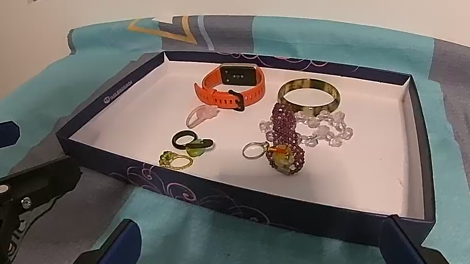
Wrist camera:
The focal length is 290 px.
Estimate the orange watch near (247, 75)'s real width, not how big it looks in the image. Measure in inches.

roughly 2.8 in

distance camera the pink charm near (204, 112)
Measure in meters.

roughly 0.277 m

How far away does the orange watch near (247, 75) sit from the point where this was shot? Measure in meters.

roughly 0.310 m

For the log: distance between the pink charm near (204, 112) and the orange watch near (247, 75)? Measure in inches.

roughly 2.6 in

